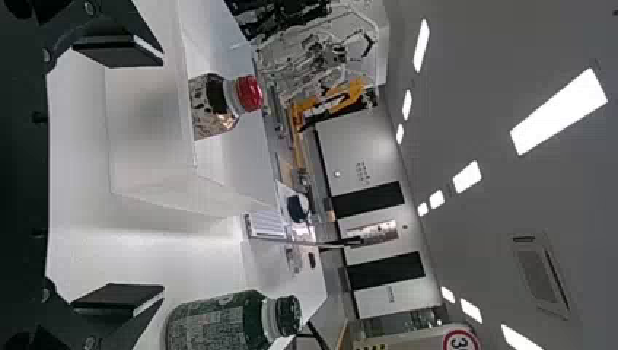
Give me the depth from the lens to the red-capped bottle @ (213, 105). 35.1 cm.
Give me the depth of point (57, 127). 25.0 cm.
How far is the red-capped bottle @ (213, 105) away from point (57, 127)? ~14.3 cm
